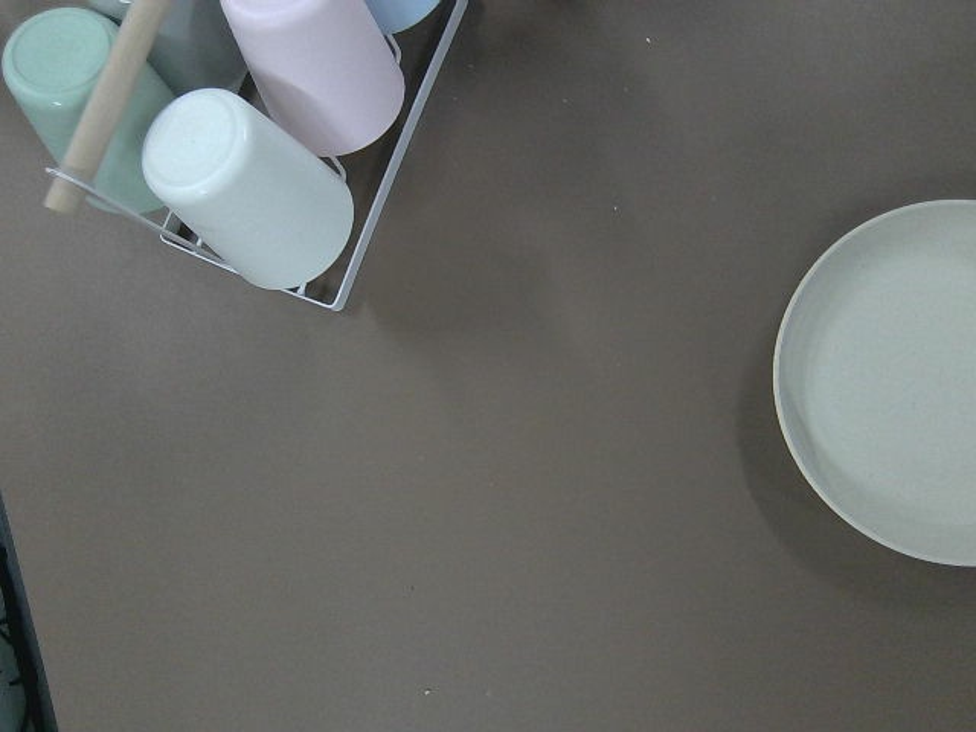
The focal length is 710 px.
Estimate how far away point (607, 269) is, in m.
0.439
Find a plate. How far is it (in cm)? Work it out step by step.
Position in the image: (876, 343)
Edges: (874, 218), (874, 539)
Size in pixels = 539 - 218 = 321 px
True size ≈ 17.9 cm
Depth = focal length · true size / size in pixels = 710 · 17.9 / 321 = 39.6 cm
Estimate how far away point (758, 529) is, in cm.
41.5
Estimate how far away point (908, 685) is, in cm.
39.7
